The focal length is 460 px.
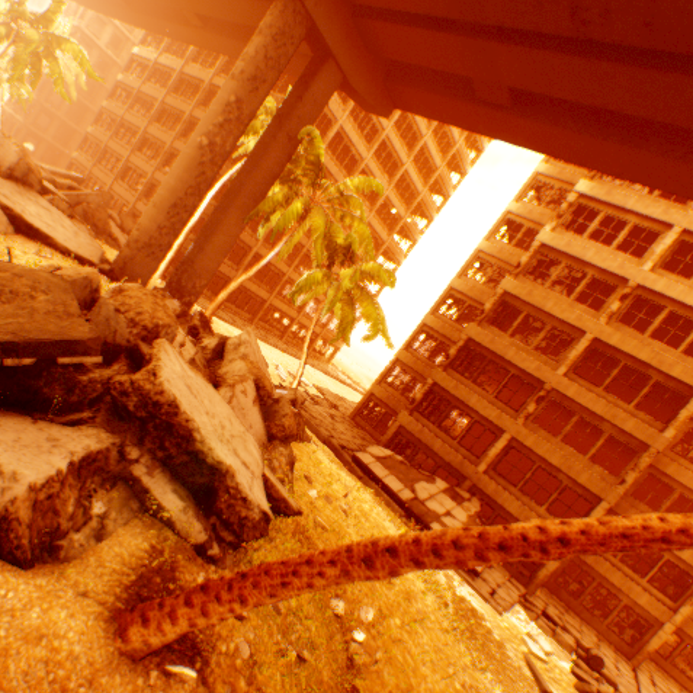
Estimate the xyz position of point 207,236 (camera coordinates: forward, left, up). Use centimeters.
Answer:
(2191, 672, 514)

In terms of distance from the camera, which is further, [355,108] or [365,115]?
[365,115]

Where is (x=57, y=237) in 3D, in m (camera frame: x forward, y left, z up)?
(17.01, 11.06, 4.10)

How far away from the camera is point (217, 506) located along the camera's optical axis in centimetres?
654

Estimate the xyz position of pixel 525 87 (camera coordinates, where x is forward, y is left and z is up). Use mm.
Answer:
(18437, -6287, 9226)

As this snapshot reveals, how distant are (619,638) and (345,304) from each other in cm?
2140

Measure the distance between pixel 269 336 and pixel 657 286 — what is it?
30.2 meters

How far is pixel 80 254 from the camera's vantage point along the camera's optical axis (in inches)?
691

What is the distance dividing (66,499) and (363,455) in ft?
59.7

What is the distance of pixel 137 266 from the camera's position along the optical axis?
1972cm

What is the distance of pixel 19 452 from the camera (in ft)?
15.7

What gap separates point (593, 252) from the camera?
2471 centimetres

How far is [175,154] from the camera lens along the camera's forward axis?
1557 inches

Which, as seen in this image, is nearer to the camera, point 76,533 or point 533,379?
point 76,533

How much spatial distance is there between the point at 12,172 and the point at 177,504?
17.9m

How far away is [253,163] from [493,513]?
20209 millimetres

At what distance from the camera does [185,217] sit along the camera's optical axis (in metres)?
20.2

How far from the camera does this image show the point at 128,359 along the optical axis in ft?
26.5

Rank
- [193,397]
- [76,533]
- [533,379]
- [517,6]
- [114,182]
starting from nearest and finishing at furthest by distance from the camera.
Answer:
[76,533] < [193,397] < [517,6] < [533,379] < [114,182]

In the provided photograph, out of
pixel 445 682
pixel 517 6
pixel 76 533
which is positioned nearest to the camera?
pixel 76 533

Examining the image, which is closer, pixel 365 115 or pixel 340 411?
pixel 340 411

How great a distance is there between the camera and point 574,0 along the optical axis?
14207 millimetres

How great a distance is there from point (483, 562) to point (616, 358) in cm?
2204
